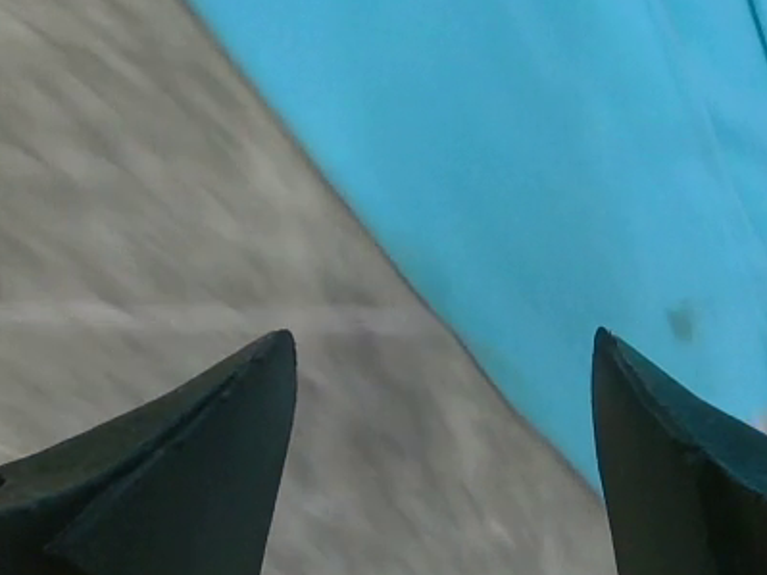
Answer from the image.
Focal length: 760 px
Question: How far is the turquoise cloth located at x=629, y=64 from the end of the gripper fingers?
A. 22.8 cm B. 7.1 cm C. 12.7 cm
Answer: C

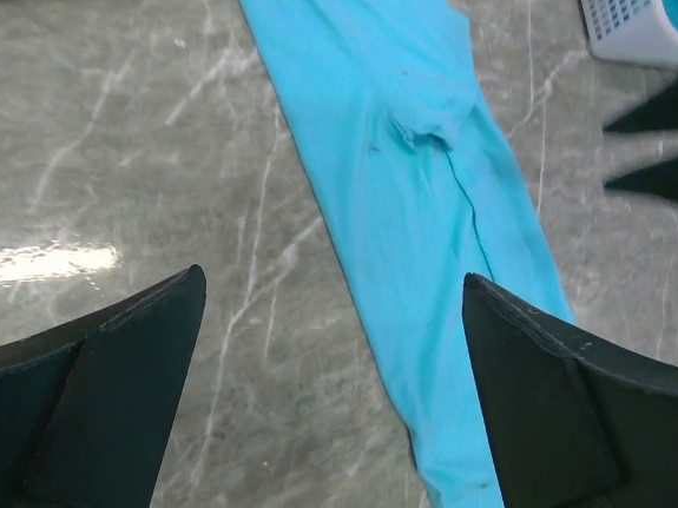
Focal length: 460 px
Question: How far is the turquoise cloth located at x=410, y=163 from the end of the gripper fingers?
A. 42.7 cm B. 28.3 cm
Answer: B

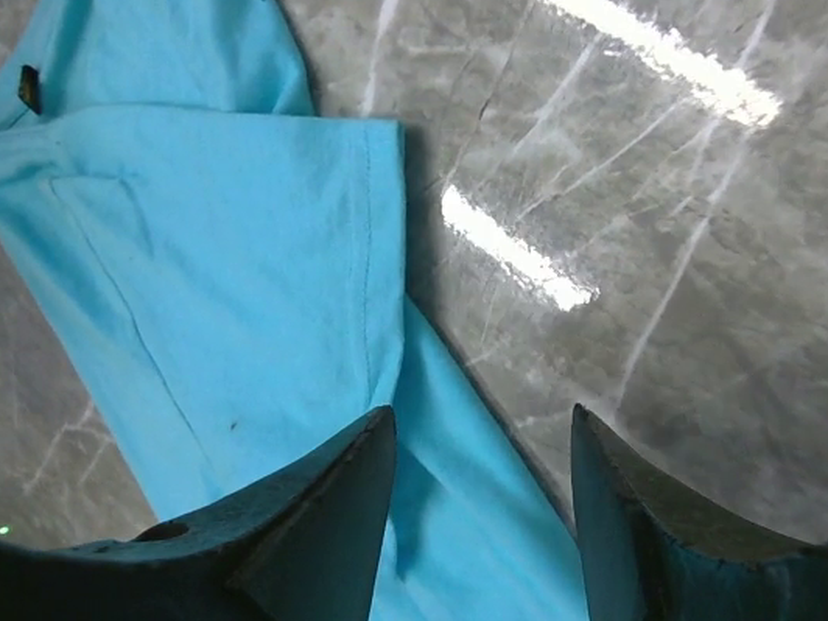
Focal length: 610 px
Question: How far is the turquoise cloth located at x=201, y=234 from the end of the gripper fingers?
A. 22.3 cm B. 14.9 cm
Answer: B

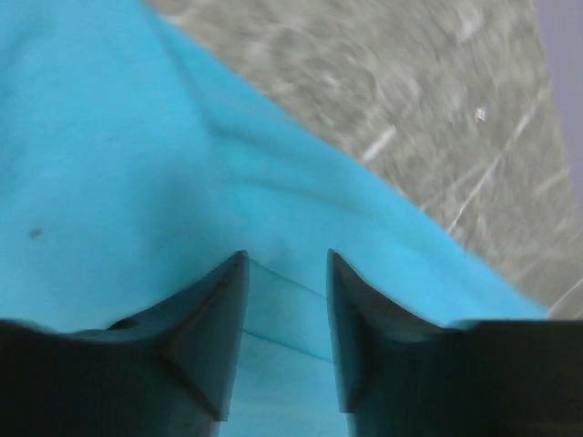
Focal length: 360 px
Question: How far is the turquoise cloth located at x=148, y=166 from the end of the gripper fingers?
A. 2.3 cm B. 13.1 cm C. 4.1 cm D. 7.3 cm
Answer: D

